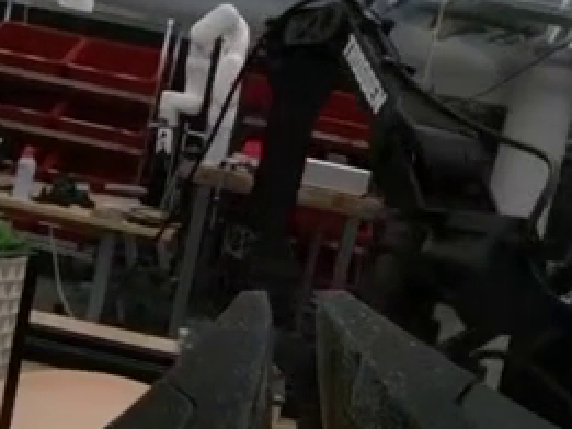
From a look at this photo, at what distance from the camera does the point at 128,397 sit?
71.0 centimetres

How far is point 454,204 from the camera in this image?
1.630 ft

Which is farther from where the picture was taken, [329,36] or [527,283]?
[329,36]

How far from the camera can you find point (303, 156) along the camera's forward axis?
732mm

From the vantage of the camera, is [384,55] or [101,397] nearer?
[384,55]

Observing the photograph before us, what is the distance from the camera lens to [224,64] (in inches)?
105.33

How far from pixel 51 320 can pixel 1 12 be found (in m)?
3.823

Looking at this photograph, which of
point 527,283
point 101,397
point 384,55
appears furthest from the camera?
point 101,397

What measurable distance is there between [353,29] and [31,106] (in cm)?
359.3

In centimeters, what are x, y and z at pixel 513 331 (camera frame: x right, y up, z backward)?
(14.4, -7.5, -46.5)

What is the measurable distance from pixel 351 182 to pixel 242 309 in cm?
268.4

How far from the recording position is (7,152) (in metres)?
3.471

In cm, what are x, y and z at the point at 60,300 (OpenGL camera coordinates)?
(-113.5, -43.4, -348.4)

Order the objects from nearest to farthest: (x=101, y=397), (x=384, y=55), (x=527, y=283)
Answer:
1. (x=527, y=283)
2. (x=384, y=55)
3. (x=101, y=397)

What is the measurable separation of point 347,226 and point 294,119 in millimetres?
2320

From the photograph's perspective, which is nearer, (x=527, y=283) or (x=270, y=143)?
(x=527, y=283)

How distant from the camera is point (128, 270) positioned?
10.685 feet

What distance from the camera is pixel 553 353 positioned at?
2.689ft

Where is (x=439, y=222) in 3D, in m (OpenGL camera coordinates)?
(0.101, -0.005, -0.484)

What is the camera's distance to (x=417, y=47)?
4.678m

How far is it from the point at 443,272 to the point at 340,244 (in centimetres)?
259.3

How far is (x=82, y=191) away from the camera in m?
3.159

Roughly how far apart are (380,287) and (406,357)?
1.412 feet
